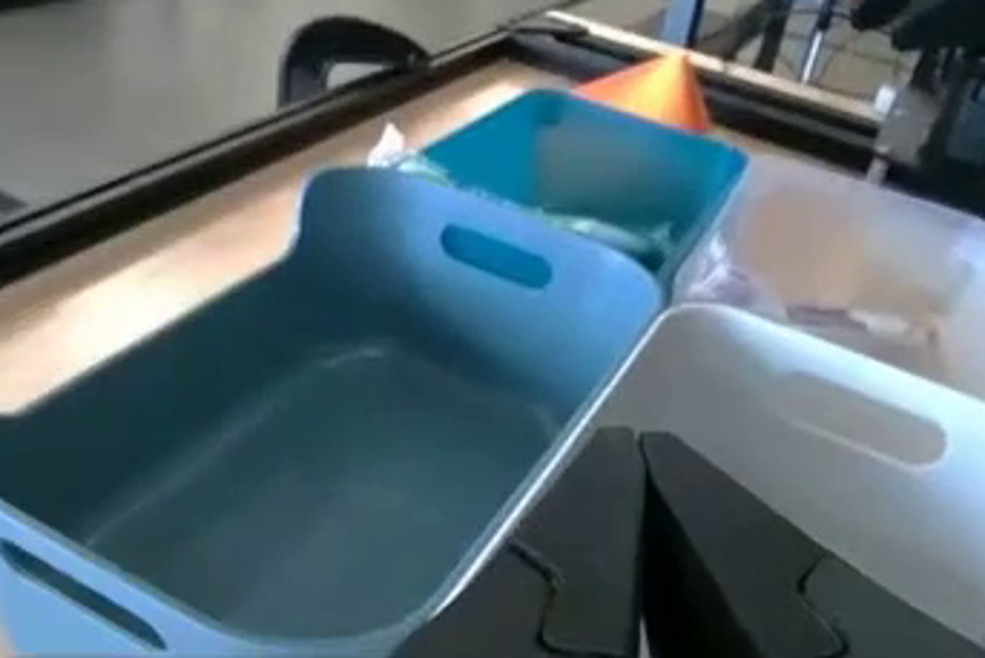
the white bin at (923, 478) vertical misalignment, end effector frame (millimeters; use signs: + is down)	95
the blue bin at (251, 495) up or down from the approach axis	down
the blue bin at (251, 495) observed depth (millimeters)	312
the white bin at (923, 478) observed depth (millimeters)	304
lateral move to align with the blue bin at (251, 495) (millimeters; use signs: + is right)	-110
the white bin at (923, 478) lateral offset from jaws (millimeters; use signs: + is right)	112
